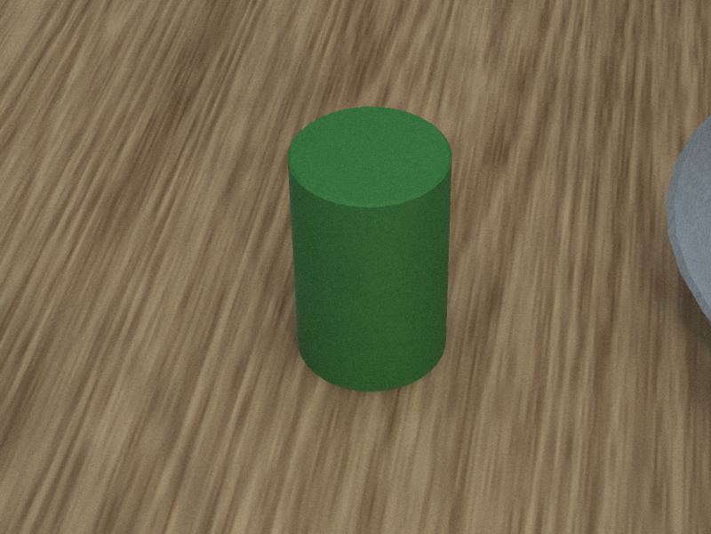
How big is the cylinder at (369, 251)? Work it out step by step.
Actual span ≈ 10.2 cm
Endpoints: (369, 107), (369, 391)
Apparent span = 391 - 107 = 284 px
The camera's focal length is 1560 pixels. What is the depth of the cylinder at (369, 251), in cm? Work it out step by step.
Distance from the camera = focal length * actual span / apparent span = 1560 * 10.2 / 284 = 56.0 cm
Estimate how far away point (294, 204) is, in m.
0.528
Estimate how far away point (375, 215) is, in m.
0.510
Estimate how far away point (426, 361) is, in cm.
56.5
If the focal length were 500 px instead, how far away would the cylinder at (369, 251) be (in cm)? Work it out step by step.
Distance from the camera = focal length * actual span / apparent span = 500 * 10.2 / 284 = 18.0 cm
